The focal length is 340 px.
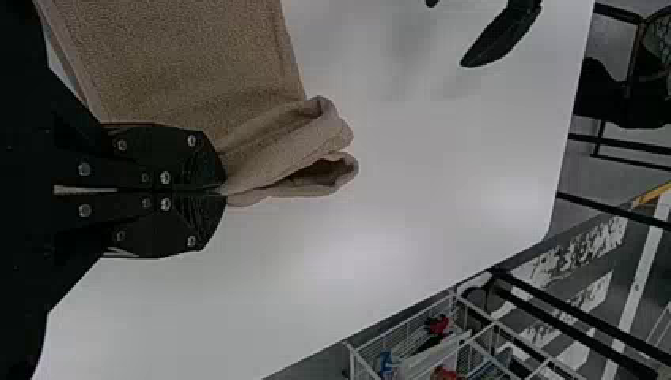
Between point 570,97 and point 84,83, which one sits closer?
point 84,83

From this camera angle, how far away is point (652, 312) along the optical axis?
5328 millimetres

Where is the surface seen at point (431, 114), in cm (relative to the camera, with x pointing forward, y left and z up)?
(47.4, -12.5, 10.2)

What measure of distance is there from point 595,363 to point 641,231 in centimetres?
190.4

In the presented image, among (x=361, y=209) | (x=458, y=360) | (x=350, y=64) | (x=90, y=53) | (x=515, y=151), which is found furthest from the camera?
(x=458, y=360)

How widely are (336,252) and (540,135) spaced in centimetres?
46.5

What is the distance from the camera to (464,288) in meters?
2.19

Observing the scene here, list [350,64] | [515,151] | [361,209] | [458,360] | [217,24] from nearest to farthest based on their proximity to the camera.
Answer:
1. [217,24]
2. [350,64]
3. [361,209]
4. [515,151]
5. [458,360]

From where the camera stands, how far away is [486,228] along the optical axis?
2.059ft

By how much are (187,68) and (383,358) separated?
1664 mm

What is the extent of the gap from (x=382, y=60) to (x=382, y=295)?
0.33 metres

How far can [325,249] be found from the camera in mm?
437

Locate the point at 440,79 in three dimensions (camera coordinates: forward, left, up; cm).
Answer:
(46.6, -13.6, 14.8)

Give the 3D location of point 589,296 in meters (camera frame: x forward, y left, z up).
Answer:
(3.561, -2.603, -1.134)

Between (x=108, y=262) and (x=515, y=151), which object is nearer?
(x=108, y=262)

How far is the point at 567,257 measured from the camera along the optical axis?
2962 millimetres

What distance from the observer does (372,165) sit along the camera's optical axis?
0.44 metres

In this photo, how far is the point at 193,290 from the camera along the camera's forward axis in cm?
35.7

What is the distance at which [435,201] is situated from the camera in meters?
0.53

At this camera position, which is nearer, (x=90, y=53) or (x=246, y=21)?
(x=90, y=53)

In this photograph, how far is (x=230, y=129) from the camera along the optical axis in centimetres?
32.5

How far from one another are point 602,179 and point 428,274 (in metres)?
3.14

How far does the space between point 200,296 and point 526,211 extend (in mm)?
621
